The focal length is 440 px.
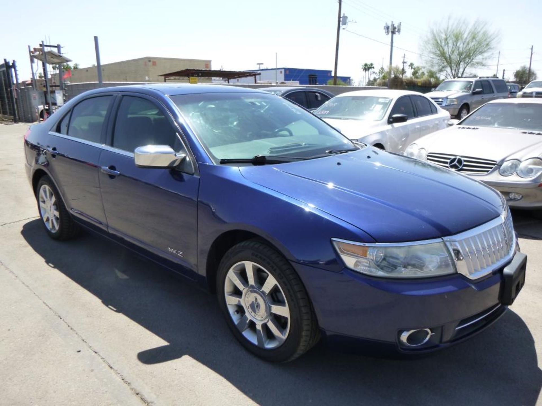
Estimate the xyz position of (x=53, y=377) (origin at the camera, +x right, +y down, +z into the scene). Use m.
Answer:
(-1.28, 1.03, 2.57)

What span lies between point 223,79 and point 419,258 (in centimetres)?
4238

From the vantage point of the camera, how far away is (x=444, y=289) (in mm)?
2145

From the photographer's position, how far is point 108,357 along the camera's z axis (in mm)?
2754

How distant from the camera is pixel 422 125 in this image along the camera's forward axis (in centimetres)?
847

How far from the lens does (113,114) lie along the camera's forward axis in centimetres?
375

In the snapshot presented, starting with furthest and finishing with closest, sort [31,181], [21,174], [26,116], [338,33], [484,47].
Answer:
1. [484,47]
2. [338,33]
3. [26,116]
4. [21,174]
5. [31,181]

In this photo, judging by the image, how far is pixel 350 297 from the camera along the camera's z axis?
2182 mm

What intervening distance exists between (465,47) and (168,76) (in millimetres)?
36402

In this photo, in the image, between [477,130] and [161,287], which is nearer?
[161,287]

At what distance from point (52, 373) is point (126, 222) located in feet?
4.07

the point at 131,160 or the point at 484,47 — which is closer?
the point at 131,160

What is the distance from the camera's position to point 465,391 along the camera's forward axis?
7.95 ft

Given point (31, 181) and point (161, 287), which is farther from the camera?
point (31, 181)

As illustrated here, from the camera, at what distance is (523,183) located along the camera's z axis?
5.04m

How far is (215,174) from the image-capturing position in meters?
2.80

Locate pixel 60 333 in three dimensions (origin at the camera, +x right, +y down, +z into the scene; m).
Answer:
(-1.46, 0.91, 3.03)

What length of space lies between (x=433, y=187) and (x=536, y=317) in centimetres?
138

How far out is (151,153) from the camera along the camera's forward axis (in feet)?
9.23

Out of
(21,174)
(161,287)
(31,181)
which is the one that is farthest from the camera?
(21,174)

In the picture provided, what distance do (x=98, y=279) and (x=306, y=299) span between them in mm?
2326

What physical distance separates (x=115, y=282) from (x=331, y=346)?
2.26 m

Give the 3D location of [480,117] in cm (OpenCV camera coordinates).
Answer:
(335, -137, 700)
